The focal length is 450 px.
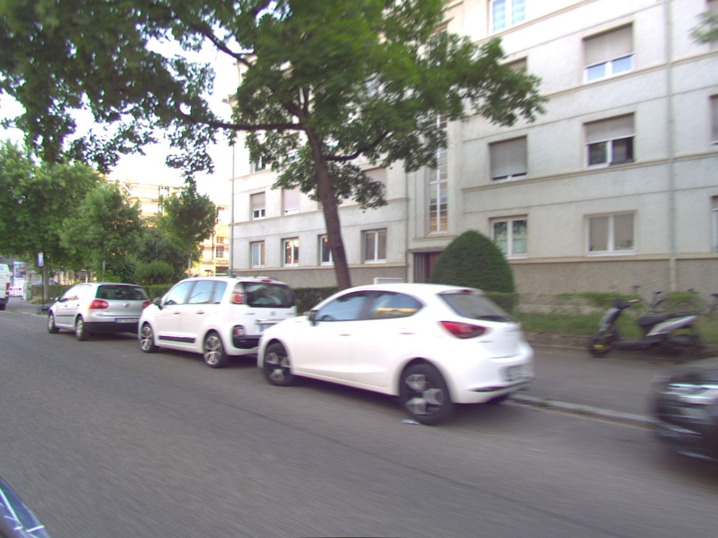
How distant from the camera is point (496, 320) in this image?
4.82 meters

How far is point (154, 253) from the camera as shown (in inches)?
1900

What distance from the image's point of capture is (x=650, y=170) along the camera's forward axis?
14.6 meters

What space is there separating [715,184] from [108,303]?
17446 millimetres

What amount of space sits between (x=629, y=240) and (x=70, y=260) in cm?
3355

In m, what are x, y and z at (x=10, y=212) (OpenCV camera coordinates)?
(-22.81, -3.58, 29.08)

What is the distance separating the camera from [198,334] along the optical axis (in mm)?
8033

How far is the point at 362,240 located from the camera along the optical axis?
74.4ft

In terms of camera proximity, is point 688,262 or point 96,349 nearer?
point 96,349

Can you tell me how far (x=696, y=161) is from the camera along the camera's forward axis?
1390 cm

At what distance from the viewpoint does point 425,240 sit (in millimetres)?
20267

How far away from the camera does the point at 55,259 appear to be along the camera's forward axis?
31.6 metres

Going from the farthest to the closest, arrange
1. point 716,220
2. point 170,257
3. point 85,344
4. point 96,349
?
point 170,257, point 716,220, point 85,344, point 96,349

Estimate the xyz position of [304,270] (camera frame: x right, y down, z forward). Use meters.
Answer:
(-3.10, 0.05, 25.21)

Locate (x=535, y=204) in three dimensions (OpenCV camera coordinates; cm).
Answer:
(668, -238, 1702)

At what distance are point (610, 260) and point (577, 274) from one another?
44.3 inches

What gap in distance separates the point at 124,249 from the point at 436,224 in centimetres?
1639

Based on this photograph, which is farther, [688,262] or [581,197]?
[581,197]

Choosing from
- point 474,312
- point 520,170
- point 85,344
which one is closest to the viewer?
point 474,312

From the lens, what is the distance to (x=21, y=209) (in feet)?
95.9

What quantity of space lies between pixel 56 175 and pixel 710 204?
3472cm

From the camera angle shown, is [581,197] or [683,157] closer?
[683,157]

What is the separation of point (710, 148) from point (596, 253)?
4.38 metres
